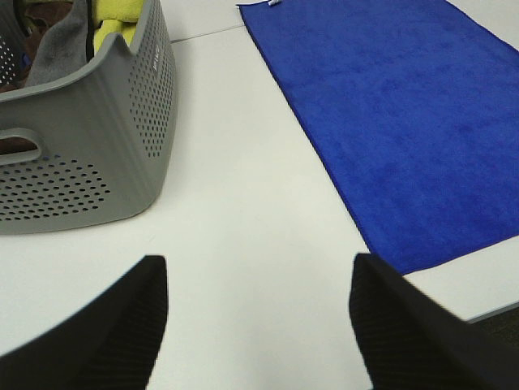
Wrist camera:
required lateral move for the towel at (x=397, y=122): Right.
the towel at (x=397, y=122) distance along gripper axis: 40 centimeters.
